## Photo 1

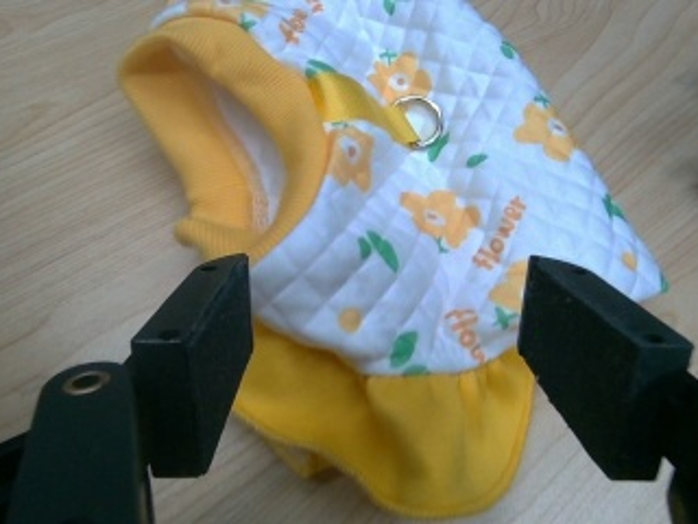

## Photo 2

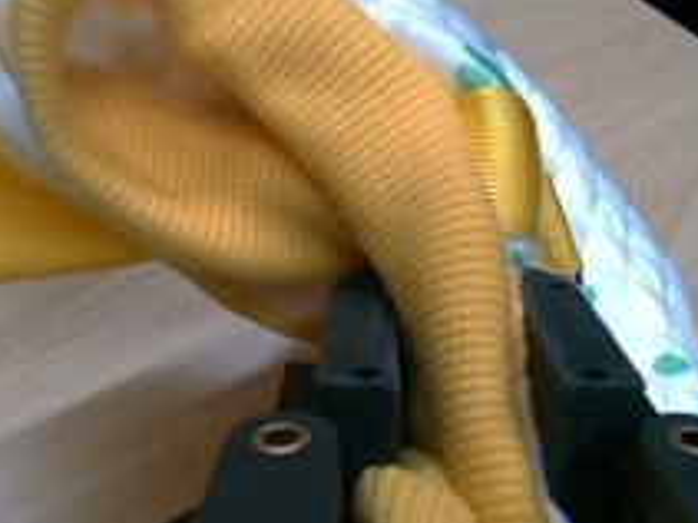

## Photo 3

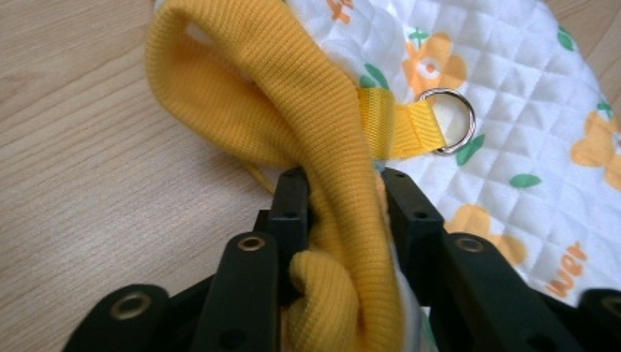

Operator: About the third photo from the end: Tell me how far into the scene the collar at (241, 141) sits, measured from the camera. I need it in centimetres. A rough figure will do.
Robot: 17 centimeters
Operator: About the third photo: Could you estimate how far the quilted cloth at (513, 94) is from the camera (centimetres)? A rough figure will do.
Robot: 11 centimeters
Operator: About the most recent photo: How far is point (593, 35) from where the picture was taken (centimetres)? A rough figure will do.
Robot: 16 centimeters
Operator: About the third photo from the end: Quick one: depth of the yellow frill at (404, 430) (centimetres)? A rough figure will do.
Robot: 12 centimeters
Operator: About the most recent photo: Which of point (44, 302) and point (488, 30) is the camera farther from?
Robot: Point (488, 30)
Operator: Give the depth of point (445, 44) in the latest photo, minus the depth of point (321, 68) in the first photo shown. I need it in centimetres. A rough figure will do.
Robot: -4 centimeters
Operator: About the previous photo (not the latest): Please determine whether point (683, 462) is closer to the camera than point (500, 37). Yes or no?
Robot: Yes
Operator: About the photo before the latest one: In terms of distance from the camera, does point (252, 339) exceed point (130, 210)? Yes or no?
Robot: Yes
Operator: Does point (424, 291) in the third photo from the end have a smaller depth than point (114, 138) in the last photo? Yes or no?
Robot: No
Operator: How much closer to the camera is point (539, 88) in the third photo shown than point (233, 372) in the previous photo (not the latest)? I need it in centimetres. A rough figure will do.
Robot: 12 centimeters
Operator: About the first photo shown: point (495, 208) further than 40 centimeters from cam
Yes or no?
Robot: No
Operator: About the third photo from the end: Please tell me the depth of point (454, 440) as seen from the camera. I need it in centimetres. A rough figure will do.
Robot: 12 centimeters
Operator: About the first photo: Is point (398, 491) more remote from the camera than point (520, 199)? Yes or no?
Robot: No
